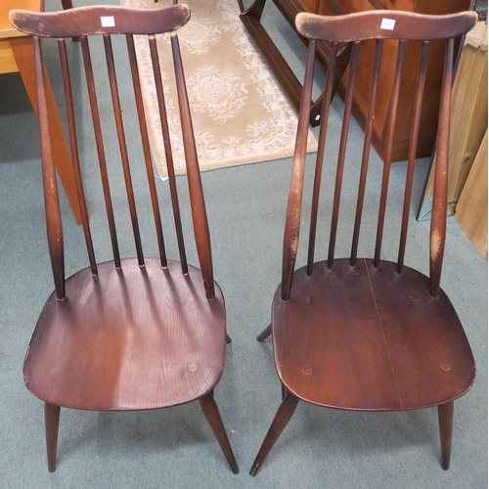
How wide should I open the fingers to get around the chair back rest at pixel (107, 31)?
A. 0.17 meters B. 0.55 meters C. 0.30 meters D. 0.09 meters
C. 0.30 meters
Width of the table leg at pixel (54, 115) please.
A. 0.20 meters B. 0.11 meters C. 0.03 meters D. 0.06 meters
D. 0.06 meters
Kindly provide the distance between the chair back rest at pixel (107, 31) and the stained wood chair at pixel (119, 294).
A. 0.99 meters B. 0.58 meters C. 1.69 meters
B. 0.58 meters
